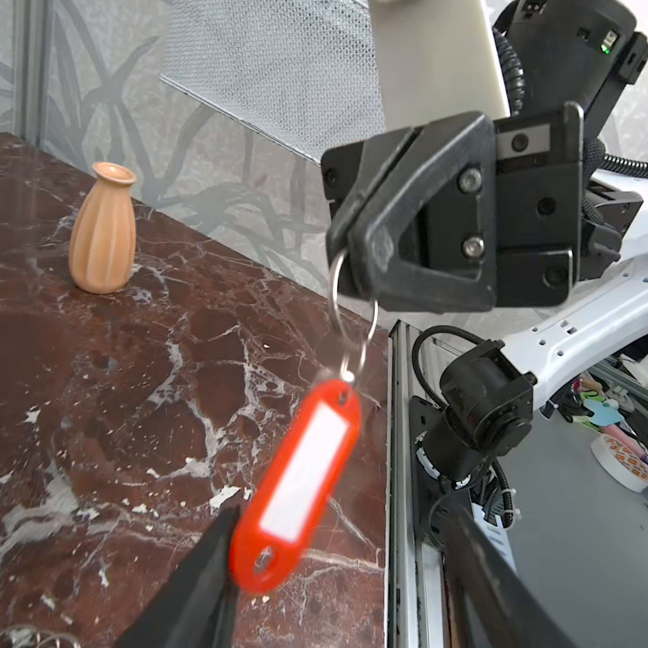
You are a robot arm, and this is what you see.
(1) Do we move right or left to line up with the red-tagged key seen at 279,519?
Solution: left
